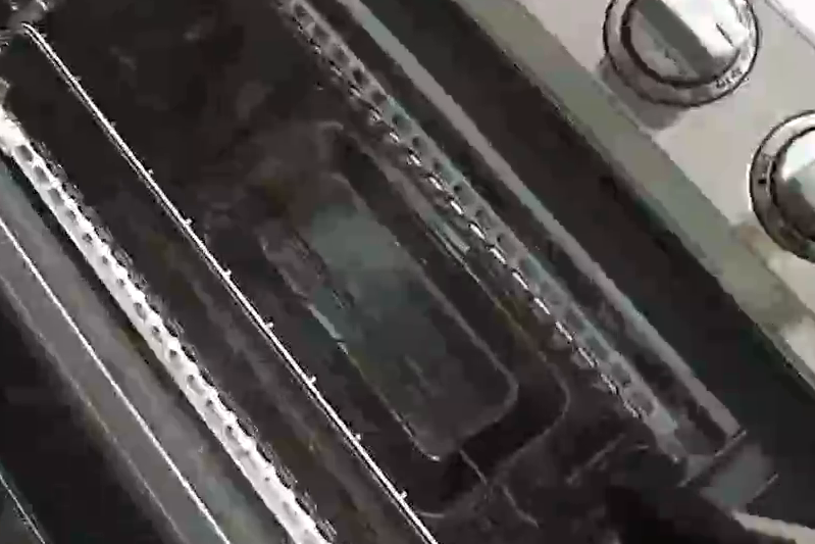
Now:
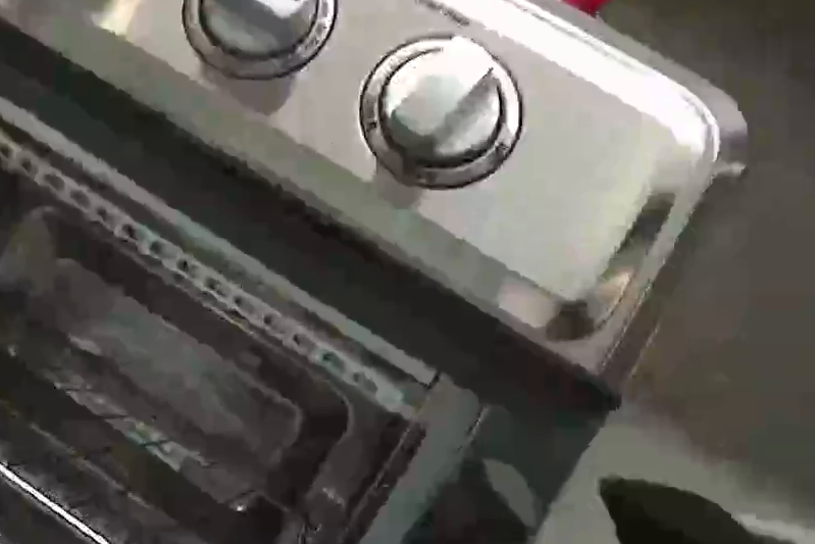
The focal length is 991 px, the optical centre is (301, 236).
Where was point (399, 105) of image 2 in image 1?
[797, 171]
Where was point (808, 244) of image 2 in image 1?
out of view
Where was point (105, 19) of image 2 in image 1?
out of view
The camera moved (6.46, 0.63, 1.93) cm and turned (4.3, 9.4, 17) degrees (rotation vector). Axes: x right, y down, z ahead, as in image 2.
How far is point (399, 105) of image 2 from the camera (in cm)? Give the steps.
Match in image 1: (797, 171)
Lens distortion: too large to triangulate
Depth by eye ~ 31.7 cm
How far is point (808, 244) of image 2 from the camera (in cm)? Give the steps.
Match in image 1: out of view, so can't triangulate
Depth by eye ~ 66.4 cm
